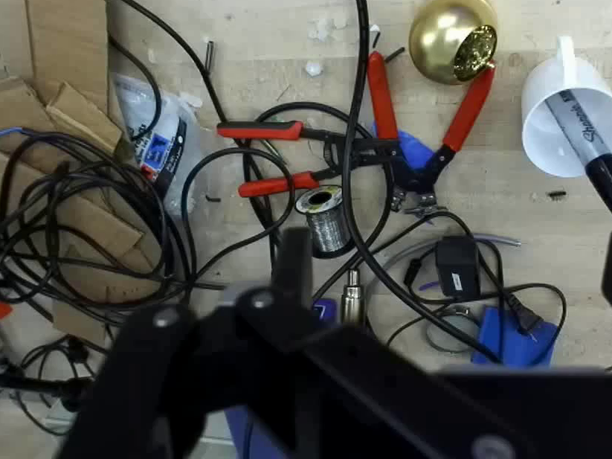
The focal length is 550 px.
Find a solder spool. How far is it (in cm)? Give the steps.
Position in the image: (320, 201)
Edge pixels: (316, 188), (331, 257)
Apparent size = sqrt((331 - 316)^2 + (257 - 188)^2) = 71 px
Actual size: about 7.1 cm
Distance from the camera = focal length * actual size / apparent size = 550 * 7.1 / 71 = 55.0 cm
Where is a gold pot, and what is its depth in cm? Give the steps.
Position in the image: (452, 39)
Edge pixels: (409, 34), (496, 34)
Apparent size = 496 - 409 = 87 px
Actual size: about 6.4 cm
Distance from the camera = focal length * actual size / apparent size = 550 * 6.4 / 87 = 40.5 cm
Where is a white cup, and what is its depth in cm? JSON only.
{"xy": [564, 73], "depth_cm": 38.0}
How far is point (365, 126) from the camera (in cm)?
50.9
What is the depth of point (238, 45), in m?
0.49
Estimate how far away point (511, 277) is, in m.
0.57
